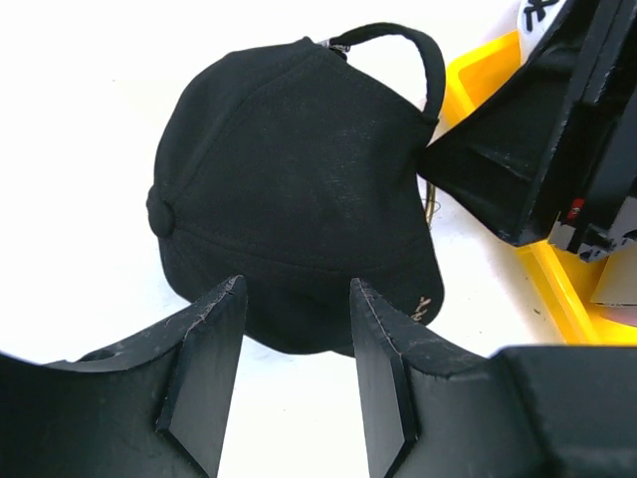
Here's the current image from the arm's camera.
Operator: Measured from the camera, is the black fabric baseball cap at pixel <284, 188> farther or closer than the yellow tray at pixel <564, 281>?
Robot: closer
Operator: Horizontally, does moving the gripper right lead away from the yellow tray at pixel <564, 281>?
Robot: nope
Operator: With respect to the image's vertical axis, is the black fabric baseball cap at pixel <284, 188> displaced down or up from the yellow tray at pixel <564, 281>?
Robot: up
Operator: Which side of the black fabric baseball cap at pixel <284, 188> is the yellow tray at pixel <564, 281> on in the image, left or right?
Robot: right
